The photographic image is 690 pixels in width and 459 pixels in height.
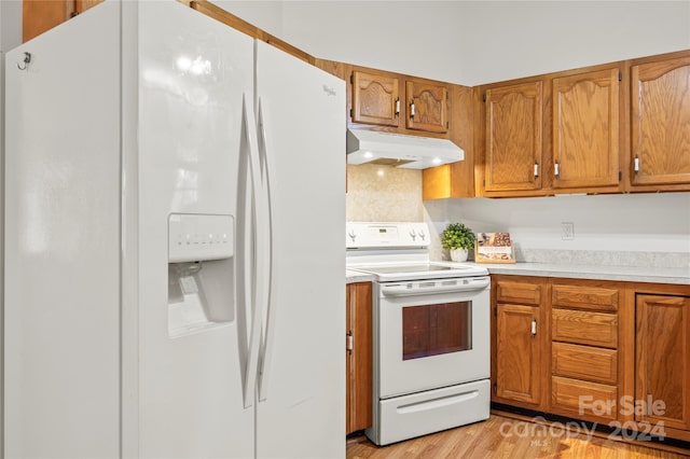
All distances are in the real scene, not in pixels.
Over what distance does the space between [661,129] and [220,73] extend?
248 cm

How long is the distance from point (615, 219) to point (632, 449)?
1369 millimetres

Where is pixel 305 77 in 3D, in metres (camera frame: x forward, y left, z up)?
(1.51, 0.13, 0.51)

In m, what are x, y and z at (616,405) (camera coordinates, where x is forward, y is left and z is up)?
(2.41, -1.45, -0.95)

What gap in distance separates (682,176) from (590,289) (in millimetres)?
802

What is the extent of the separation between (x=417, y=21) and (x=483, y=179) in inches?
49.5

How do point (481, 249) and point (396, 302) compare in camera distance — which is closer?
point (396, 302)

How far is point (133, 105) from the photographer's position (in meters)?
1.03

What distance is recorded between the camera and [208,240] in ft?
3.85

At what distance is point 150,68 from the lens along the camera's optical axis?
1051 millimetres

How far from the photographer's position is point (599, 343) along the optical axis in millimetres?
2449

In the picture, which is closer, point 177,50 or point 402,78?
point 177,50

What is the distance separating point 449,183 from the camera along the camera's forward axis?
310 centimetres

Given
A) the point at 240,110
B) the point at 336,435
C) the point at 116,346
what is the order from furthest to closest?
the point at 336,435 > the point at 240,110 > the point at 116,346

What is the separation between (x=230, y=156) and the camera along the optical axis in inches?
48.7

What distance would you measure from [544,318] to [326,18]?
7.58ft

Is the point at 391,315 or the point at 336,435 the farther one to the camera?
the point at 391,315

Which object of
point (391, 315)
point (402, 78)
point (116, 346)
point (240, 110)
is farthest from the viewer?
point (402, 78)

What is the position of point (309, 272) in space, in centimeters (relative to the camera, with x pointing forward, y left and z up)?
(153, 12, -14)

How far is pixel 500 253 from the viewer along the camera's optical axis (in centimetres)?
314

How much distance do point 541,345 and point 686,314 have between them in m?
0.71

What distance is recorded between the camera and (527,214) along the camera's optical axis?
127 inches

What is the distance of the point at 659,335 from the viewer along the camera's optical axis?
2.31m
